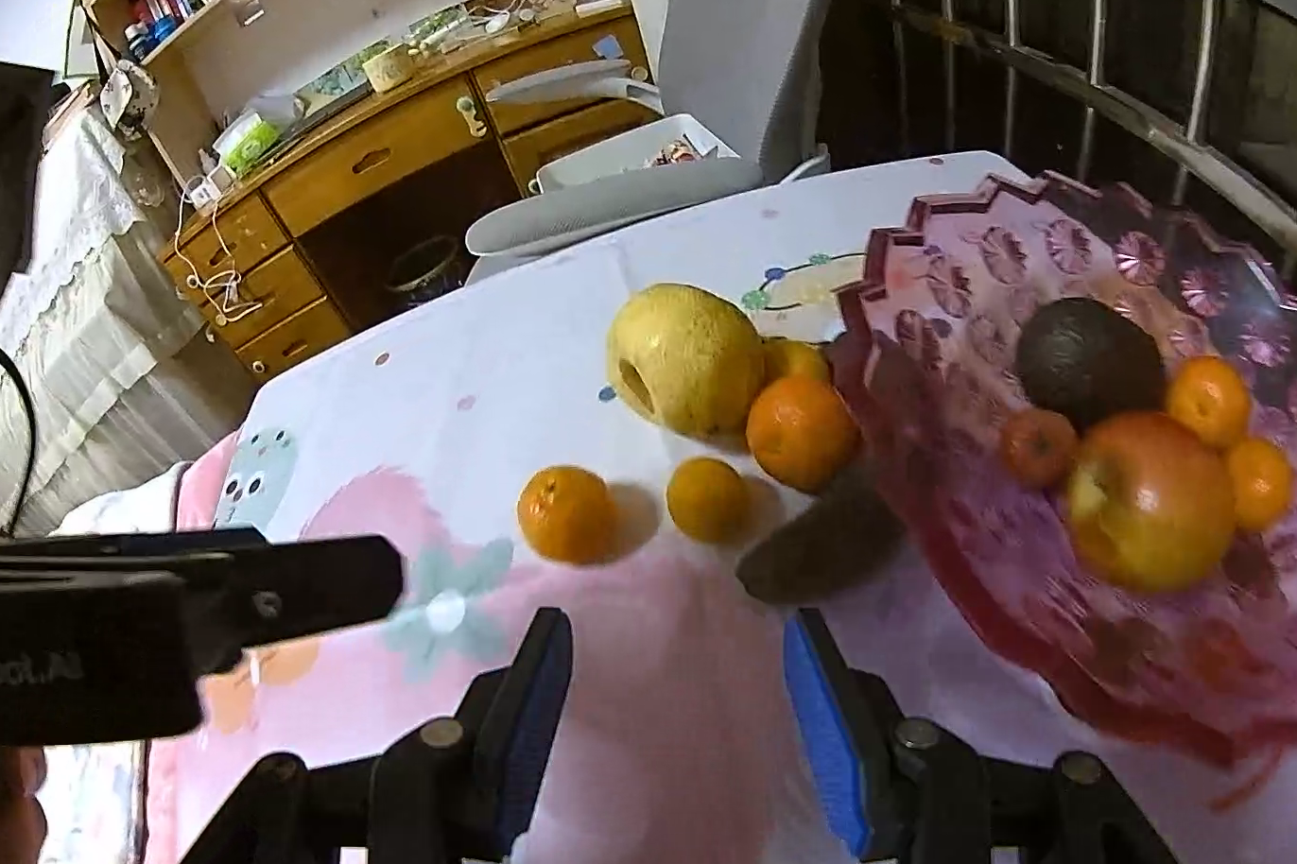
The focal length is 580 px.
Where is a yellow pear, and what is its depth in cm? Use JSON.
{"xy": [684, 357], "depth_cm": 21.7}
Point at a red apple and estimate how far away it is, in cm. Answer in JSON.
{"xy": [1148, 499], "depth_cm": 13.9}
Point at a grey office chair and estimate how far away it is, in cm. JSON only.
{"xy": [732, 67], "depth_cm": 51.9}
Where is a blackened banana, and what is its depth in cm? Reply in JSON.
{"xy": [807, 544], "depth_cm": 20.3}
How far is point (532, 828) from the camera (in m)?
0.181
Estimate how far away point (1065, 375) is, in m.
0.189
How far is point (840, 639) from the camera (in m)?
0.200
